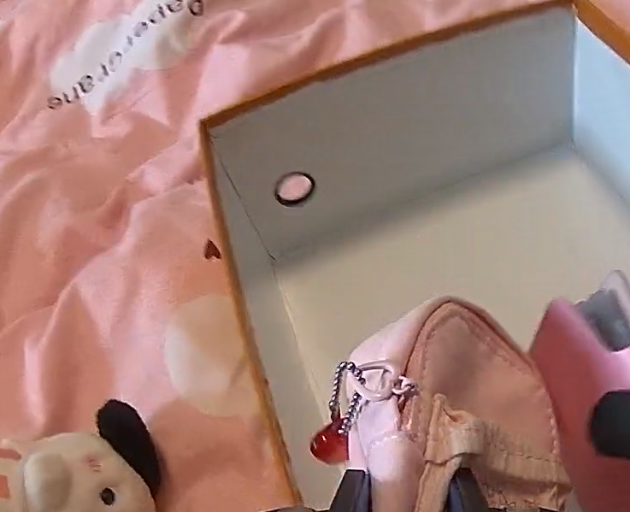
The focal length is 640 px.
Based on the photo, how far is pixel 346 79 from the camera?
314 millimetres

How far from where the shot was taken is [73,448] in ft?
0.847

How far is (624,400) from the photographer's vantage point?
0.482ft

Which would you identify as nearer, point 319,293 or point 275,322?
point 275,322

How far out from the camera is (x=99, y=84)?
0.542 m

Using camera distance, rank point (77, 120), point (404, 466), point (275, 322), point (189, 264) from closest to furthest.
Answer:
point (404, 466) → point (275, 322) → point (189, 264) → point (77, 120)

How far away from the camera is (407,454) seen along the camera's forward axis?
134 millimetres

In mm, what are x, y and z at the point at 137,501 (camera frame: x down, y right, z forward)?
(106, -82, 263)

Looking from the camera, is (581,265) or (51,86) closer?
(581,265)

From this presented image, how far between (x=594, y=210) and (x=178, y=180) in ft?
0.903

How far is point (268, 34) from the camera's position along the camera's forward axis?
526 millimetres

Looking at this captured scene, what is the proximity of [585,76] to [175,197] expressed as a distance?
264 mm

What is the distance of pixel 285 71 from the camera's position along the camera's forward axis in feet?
1.592

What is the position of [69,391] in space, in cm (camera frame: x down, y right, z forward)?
(6.9, -13.5, 32.3)

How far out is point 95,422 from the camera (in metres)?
0.284

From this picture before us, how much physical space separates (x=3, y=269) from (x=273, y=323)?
21.2 centimetres

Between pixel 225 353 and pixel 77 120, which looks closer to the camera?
pixel 225 353

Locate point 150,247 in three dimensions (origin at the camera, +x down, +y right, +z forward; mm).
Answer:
(-6, -97, 368)

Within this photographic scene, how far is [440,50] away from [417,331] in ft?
0.678

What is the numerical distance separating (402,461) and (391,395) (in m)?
0.016

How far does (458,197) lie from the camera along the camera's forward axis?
0.384 meters

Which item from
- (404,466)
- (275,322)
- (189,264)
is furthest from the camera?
(189,264)

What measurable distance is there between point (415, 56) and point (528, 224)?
0.122 metres
